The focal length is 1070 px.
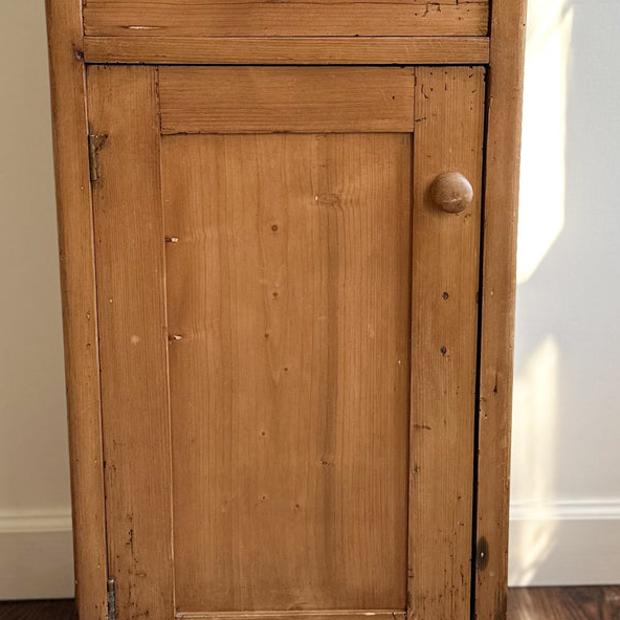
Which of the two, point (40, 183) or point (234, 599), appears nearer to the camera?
point (234, 599)

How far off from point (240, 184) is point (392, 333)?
9.5 inches

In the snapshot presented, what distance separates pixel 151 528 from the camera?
128 centimetres

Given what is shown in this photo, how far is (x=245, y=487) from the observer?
128cm

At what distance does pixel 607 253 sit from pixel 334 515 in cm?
72

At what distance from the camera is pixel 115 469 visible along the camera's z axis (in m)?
1.27

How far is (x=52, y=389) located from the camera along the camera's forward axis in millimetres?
1782

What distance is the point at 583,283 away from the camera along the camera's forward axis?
5.70ft

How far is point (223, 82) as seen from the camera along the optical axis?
1.18 metres

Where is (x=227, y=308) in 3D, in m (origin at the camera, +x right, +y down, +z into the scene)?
(-0.09, 0.00, 1.23)

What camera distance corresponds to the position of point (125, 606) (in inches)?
51.2

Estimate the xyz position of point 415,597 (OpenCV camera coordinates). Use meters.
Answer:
(0.13, 0.35, 1.29)

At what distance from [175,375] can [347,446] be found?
0.22 m

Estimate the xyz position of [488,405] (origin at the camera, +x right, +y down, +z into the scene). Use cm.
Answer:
(21, 11, 124)

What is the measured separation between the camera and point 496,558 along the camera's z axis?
1.28m

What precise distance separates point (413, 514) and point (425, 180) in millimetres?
397

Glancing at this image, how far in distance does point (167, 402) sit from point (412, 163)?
0.39 meters

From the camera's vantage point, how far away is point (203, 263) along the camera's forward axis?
1.22 metres

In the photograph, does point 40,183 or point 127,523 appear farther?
point 40,183

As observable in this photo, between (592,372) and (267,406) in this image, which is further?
(592,372)

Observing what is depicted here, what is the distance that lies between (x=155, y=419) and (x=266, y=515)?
0.18 metres
